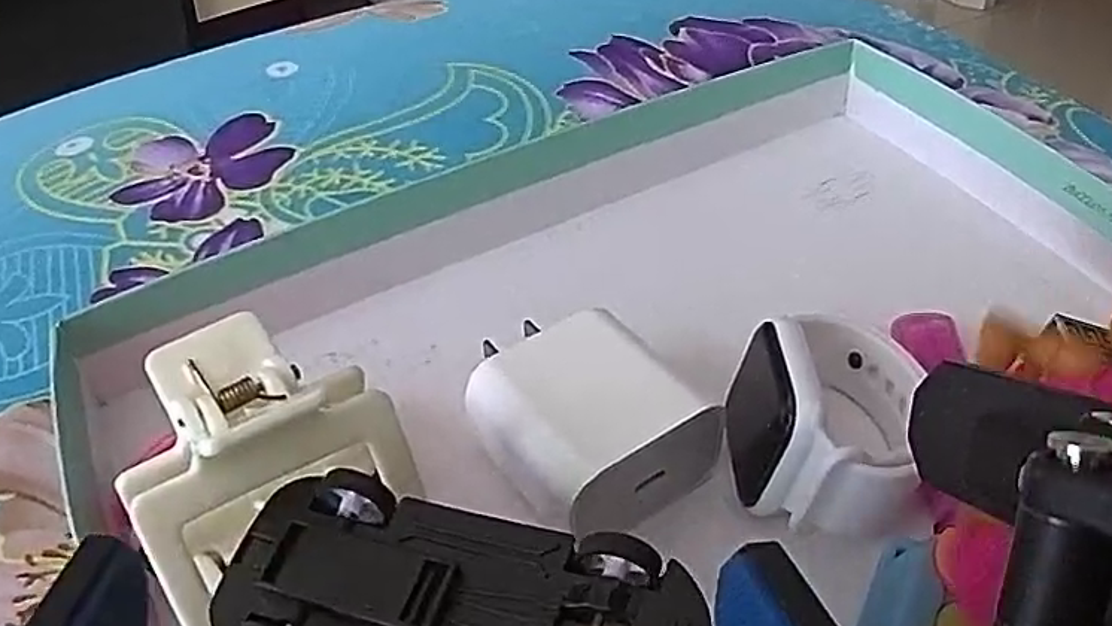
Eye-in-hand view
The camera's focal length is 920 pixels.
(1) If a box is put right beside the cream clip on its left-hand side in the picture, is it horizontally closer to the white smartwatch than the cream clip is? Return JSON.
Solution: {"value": "no"}
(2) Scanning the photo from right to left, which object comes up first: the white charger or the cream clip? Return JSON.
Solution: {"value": "the white charger"}
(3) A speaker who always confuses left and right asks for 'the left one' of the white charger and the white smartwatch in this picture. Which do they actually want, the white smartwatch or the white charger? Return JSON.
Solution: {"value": "the white smartwatch"}
